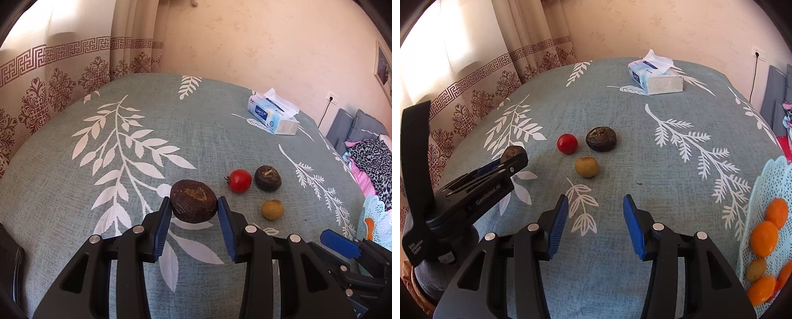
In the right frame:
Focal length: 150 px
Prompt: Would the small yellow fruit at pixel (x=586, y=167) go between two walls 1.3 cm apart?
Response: No.

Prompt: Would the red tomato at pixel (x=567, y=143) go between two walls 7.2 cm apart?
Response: Yes.

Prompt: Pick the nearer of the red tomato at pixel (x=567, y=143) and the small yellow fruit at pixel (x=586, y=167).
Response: The small yellow fruit.

